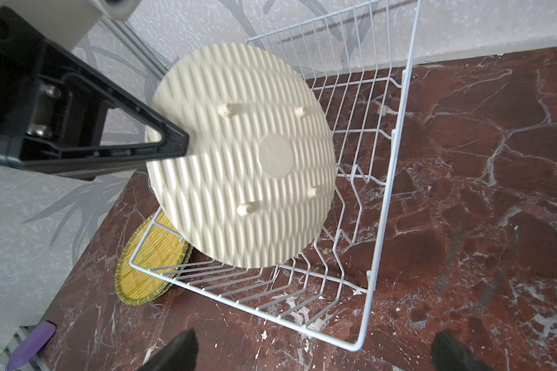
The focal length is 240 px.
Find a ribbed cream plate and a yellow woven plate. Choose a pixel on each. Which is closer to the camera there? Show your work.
Ribbed cream plate: pixel (245, 196), depth ≈ 18.5 cm
Yellow woven plate: pixel (165, 251), depth ≈ 46.2 cm
Comparison: 18.5 < 46.2
Closer to the camera: ribbed cream plate
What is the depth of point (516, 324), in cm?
23.8
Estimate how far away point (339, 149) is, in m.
0.426
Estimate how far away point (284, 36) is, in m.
0.529
